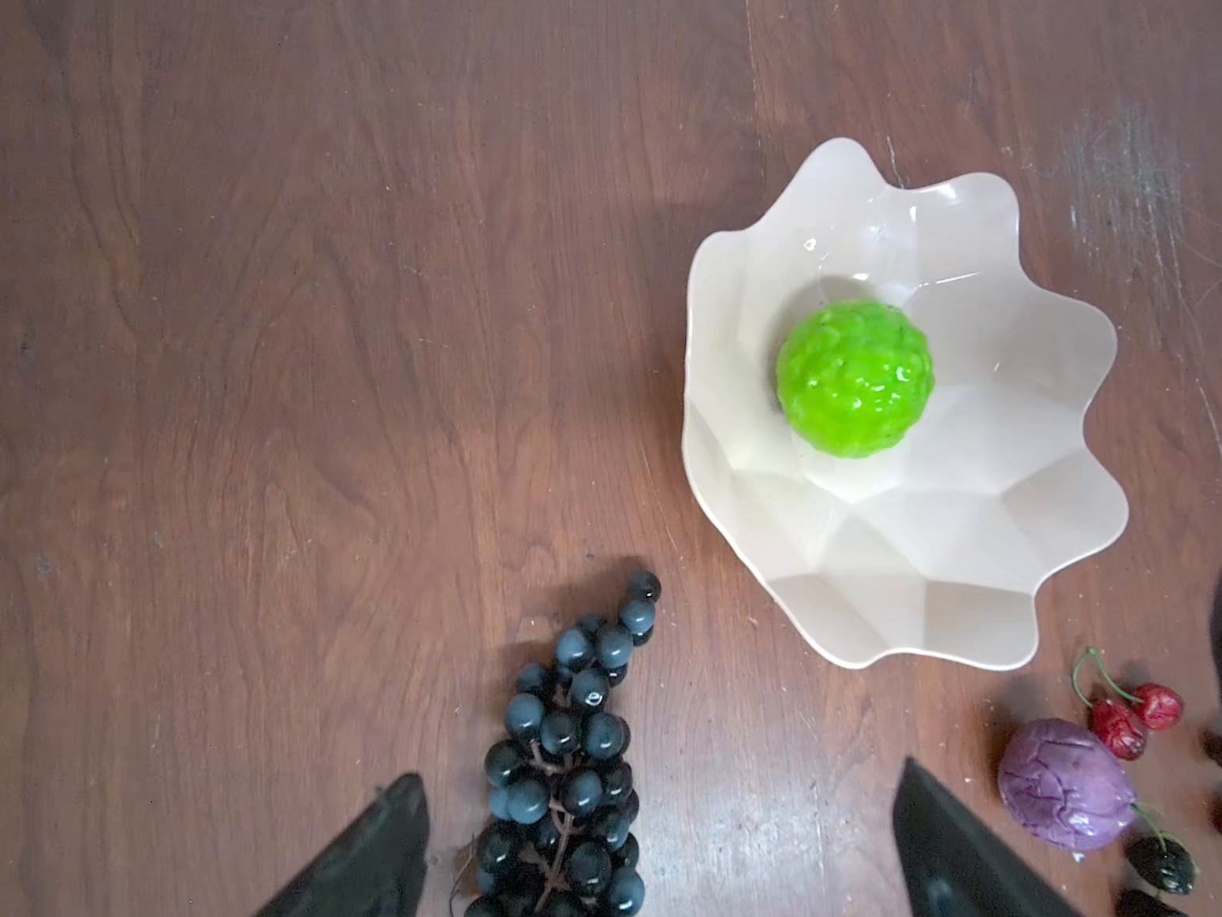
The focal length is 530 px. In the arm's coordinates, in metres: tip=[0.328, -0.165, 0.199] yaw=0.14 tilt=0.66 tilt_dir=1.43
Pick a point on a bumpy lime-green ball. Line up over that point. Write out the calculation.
Bumpy lime-green ball: pixel (853, 359)
Going straight down, the gripper lands at: (589, 666)
Gap right in the image ≈ 0.124 m
Gap up in the image ≈ 0.136 m
Image right, in the arm's axes = (cos(yaw), sin(yaw)) = (cos(0.14), sin(0.14)) = (0.990, 0.140)
Image up, in the arm's axes = (-sin(yaw), cos(yaw)) = (-0.140, 0.990)
Move = gap right * image right + gap up * image up = 0.124 * (0.990, 0.140) + 0.136 * (-0.140, 0.990) = (0.104, 0.152) m
Goal = tip + move = (0.328, -0.165) + (0.104, 0.152) = (0.432, -0.013) m
Length of the move = sqrt(0.104^2 + 0.152^2) = 0.184 m
Already lined up (within 0.02 m)? 0.184 >= 0.02, so no
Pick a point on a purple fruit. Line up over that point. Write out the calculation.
Purple fruit: pixel (1063, 783)
Going straight down, the gripper lands at: (589, 666)
Gap right in the image ≈ 0.249 m
Gap up in the image ≈ -0.063 m
Image right, in the arm's axes = (cos(yaw), sin(yaw)) = (cos(0.14), sin(0.14)) = (0.990, 0.140)
Image up, in the arm's axes = (-sin(yaw), cos(yaw)) = (-0.140, 0.990)
Move = gap right * image right + gap up * image up = 0.249 * (0.990, 0.140) + (-0.063) * (-0.140, 0.990) = (0.255, -0.028) m
Goal = tip + move = (0.328, -0.165) + (0.255, -0.028) = (0.583, -0.193) m
Length of the move = sqrt(0.255^2 + (-0.028)^2) = 0.257 m
Already lined up (within 0.02 m)? 0.257 >= 0.02, so no
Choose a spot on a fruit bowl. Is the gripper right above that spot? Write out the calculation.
Fruit bowl: pixel (906, 546)
Going straight down, the gripper lands at: (589, 666)
Gap right in the image ≈ 0.167 m
Gap up in the image ≈ 0.052 m
Image right, in the arm's axes = (cos(yaw), sin(yaw)) = (cos(0.14), sin(0.14)) = (0.990, 0.140)
Image up, in the arm's axes = (-sin(yaw), cos(yaw)) = (-0.140, 0.990)
Move = gap right * image right + gap up * image up = 0.167 * (0.990, 0.140) + 0.052 * (-0.140, 0.990) = (0.158, 0.075) m
Goal = tip + move = (0.328, -0.165) + (0.158, 0.075) = (0.486, -0.090) m
Length of the move = sqrt(0.158^2 + 0.075^2) = 0.175 m
Lined up (within 0.02 m)? 0.175 >= 0.02, so no
